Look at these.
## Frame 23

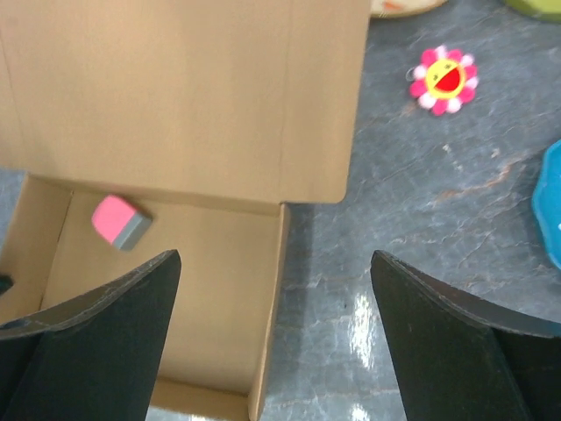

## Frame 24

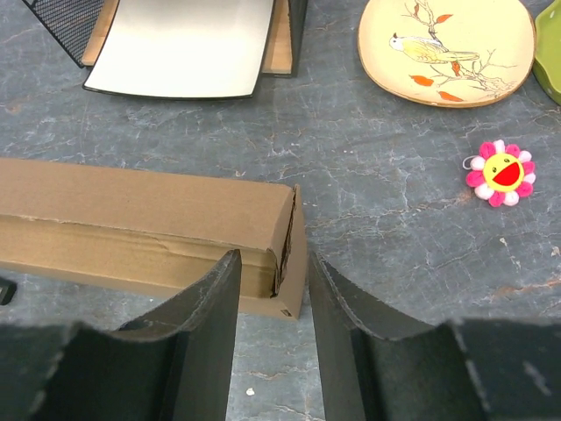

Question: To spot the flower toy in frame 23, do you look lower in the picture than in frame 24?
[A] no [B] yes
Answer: [A] no

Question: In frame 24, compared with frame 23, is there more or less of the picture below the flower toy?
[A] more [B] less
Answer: [B] less

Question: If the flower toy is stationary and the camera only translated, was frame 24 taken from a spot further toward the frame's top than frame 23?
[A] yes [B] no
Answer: [A] yes

